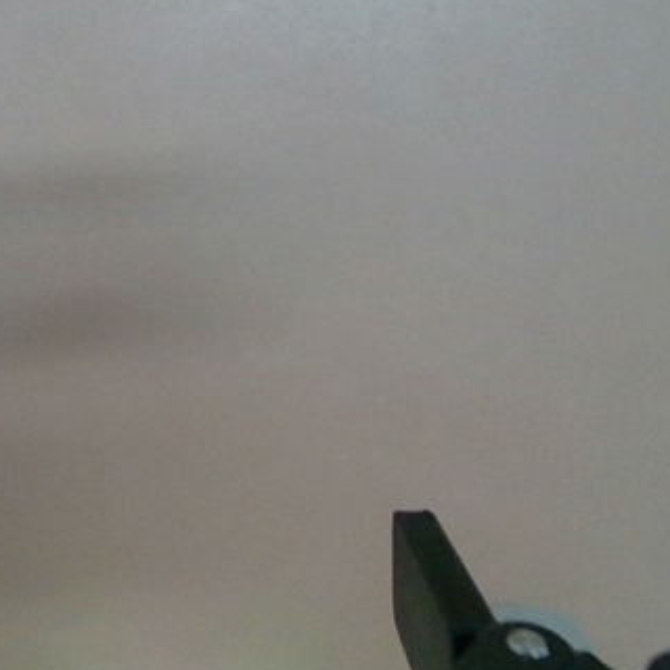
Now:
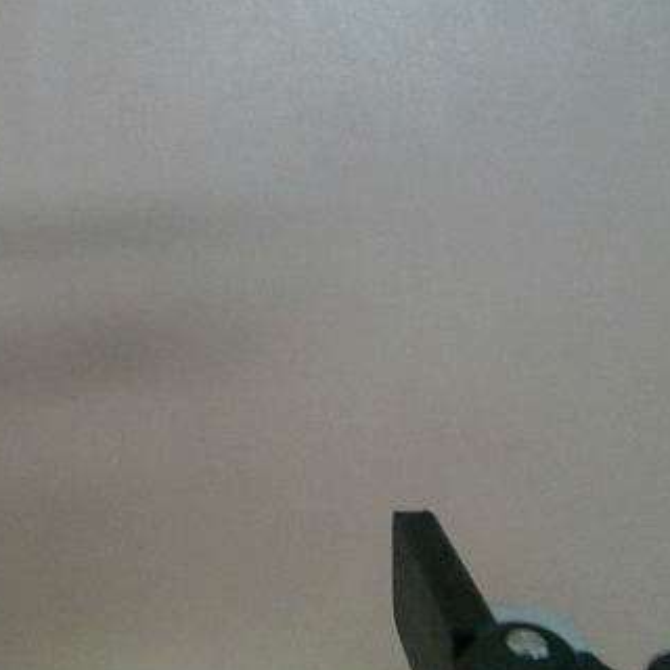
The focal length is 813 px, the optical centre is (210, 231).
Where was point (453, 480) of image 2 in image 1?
[420, 458]
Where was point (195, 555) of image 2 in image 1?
[158, 534]
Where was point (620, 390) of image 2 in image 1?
[590, 368]
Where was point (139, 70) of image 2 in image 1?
[104, 30]
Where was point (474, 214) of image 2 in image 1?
[449, 188]
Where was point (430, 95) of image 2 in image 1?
[407, 63]
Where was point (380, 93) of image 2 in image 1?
[356, 60]
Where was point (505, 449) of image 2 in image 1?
[474, 426]
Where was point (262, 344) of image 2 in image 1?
[230, 319]
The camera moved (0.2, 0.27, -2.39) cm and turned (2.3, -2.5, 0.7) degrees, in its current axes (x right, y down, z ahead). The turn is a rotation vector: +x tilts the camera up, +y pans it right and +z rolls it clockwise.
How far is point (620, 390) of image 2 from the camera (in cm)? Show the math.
Same point in image 1: (590, 368)
Lens distortion: small
Without the rotation = (590, 368) rotated by (-2.3, 2.5, -0.7) degrees = (639, 400)
Parallax in x = 639 - 620 = 19 px
Pixels from centre = 639 - 210 = 429 px
Depth = (focal length · move right - pixels from centre · move ahead) / parallax = (813 · 0.2 - 429 · (-2.39)) / 19 = (162.6 - (-1025.31)) / 19 = 1187.91 / 19 = 62.5 cm
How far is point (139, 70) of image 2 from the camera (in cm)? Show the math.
Same point in image 1: (104, 30)
Lens distortion: small
Without the rotation = (104, 30) rotated by (-2.3, 2.5, -0.7) degrees = (138, 66)
Parallax in y = 66 - 70 = -4 px, too small to triangulate
Estimated depth ≈ 58.8 cm
